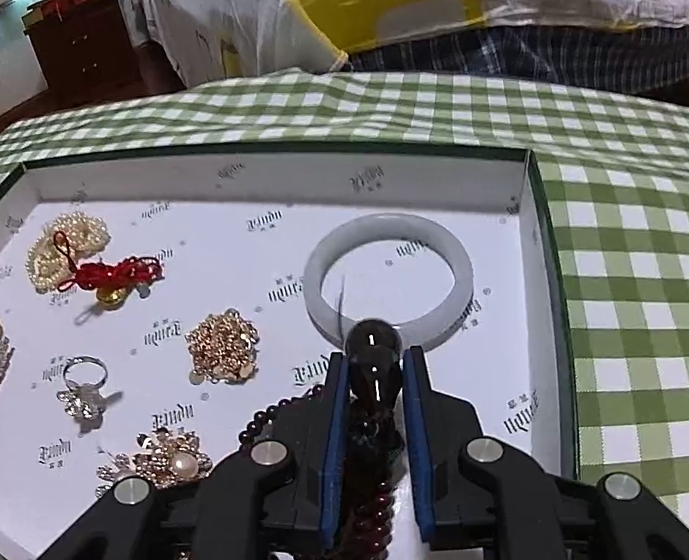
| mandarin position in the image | can't see any mandarin |
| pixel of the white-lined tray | 540,270 |
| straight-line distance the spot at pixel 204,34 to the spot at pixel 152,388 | 654 mm |
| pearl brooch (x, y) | 168,461 |
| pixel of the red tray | not visible |
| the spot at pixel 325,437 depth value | 86 mm |
